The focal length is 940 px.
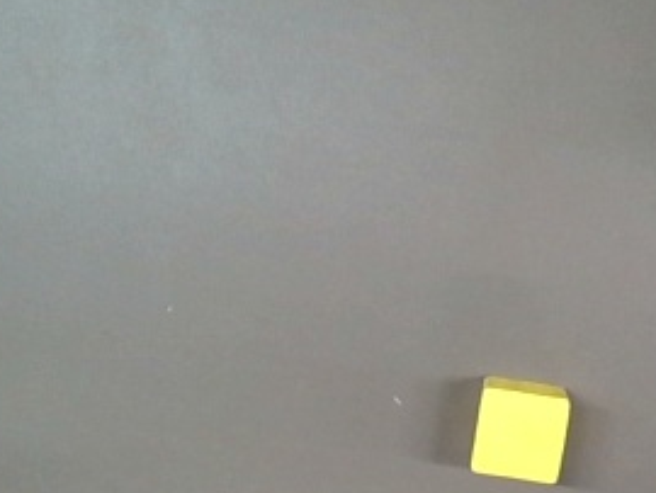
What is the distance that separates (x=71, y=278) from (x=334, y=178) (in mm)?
173

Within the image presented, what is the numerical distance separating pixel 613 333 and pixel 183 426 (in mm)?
269

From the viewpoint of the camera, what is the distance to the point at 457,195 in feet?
1.835

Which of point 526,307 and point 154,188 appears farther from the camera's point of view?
point 154,188

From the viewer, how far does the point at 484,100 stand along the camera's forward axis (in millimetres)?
556

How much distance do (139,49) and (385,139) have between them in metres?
0.155

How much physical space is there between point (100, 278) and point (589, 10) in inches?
13.05

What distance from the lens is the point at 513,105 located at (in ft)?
1.814

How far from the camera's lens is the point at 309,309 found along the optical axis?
57.7cm

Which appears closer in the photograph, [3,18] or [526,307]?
[526,307]

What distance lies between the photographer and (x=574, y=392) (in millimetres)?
546

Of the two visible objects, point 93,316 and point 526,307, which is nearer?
point 526,307

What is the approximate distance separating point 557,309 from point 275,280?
0.170m

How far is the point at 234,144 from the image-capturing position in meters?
0.585

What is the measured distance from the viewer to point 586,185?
54.5 cm

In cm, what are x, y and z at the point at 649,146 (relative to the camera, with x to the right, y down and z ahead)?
(18.8, -5.9, 53.8)

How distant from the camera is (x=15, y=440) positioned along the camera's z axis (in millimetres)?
613

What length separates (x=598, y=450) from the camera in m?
0.543

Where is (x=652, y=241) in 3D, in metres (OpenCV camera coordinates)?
(0.191, -0.004, 0.537)

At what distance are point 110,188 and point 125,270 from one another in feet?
0.164

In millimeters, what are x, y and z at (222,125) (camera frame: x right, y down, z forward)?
(-60, -70, 586)
